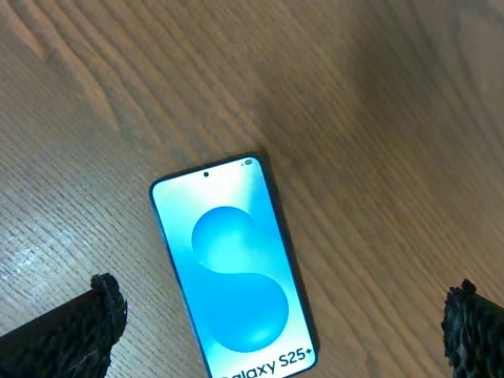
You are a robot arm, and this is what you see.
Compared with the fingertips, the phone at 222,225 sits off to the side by 1.6 in to the left.
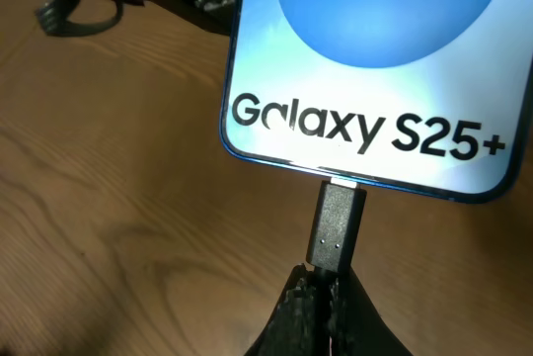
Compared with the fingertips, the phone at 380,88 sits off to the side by 0.7 in to the right.
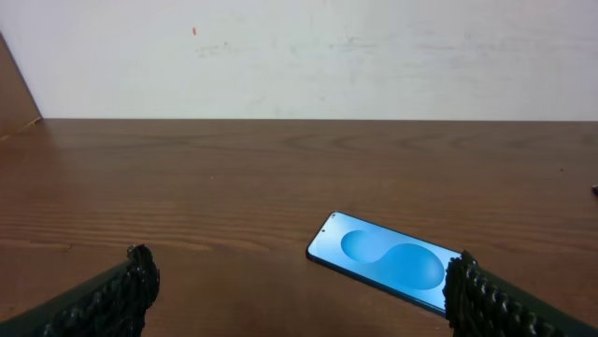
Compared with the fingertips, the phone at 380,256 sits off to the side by 3.1 in to the right.
